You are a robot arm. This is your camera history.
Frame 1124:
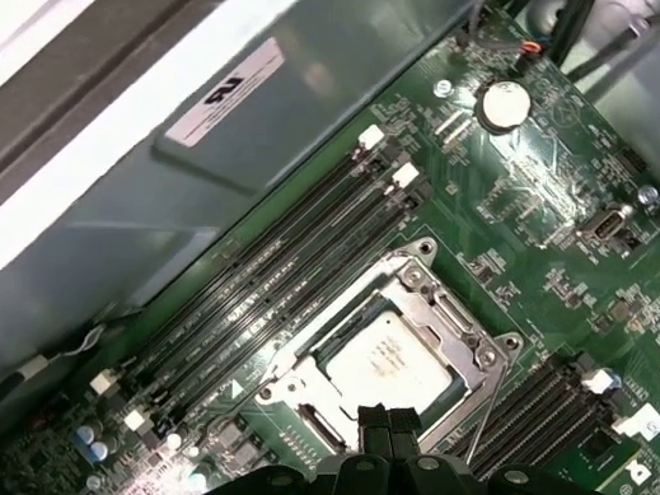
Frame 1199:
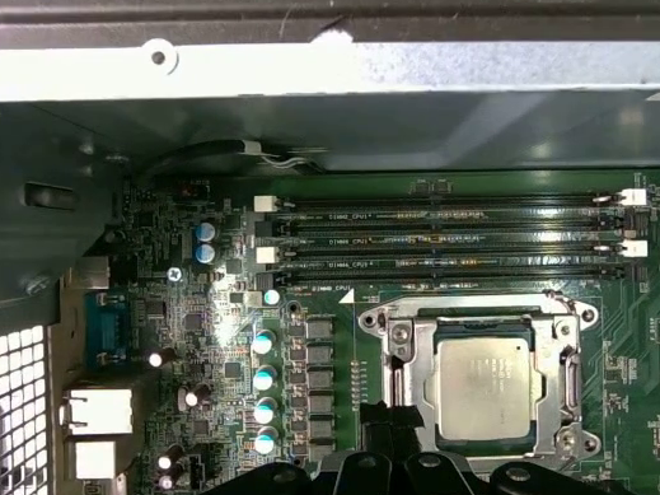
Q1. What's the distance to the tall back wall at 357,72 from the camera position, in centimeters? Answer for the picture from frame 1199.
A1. 6.6cm

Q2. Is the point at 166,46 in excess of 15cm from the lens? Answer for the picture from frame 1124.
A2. no

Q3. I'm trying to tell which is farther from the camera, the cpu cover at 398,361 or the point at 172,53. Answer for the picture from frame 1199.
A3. the cpu cover at 398,361

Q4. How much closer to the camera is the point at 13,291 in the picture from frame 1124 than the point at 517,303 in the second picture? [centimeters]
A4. 8.9cm

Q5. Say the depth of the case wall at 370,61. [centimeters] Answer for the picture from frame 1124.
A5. 17.7cm

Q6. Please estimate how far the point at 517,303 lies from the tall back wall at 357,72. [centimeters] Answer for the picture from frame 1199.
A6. 17.0cm

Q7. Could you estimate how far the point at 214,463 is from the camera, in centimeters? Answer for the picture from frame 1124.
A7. 22.4cm

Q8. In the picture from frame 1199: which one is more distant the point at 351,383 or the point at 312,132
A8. the point at 351,383

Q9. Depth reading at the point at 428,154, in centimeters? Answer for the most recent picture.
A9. 18.2cm

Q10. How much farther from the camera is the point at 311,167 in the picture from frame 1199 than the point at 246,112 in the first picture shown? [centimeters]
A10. 8.1cm

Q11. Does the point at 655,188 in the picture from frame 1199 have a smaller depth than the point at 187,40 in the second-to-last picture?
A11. no

